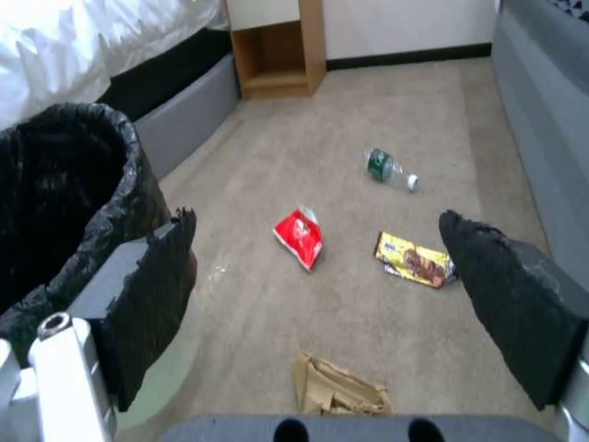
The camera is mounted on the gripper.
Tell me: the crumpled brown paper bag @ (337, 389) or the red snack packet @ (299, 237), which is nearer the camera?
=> crumpled brown paper bag
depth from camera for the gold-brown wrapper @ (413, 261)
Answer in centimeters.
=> 66.5
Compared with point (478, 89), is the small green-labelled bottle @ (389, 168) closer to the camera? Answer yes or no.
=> yes
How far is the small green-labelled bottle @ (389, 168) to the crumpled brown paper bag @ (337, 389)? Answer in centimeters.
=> 55.7
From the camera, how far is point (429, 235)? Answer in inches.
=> 28.7
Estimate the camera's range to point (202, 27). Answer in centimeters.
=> 134.0
